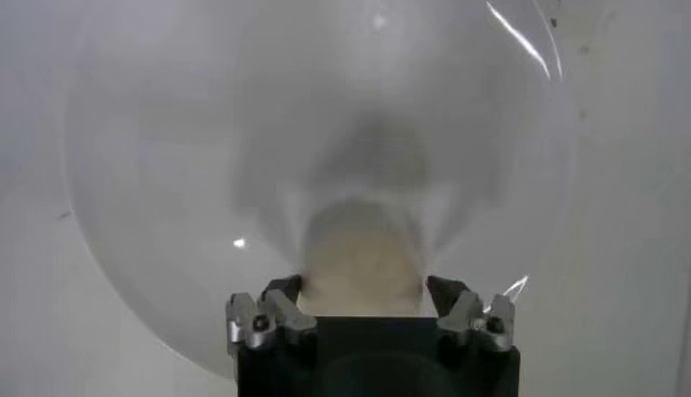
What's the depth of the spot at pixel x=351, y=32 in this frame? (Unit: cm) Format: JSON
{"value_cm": 22.7}
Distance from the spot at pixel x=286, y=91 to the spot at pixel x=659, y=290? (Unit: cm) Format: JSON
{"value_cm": 33.2}
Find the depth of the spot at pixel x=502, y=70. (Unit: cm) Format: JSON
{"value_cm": 23.2}
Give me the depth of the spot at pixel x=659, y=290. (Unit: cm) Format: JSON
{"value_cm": 28.6}
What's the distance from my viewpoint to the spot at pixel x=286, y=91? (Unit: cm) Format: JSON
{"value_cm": 22.8}
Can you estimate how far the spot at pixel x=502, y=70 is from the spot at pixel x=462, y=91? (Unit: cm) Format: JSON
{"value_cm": 2.8}
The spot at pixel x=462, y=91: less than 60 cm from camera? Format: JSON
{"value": true}
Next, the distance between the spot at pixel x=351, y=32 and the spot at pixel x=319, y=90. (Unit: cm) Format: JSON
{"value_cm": 4.2}
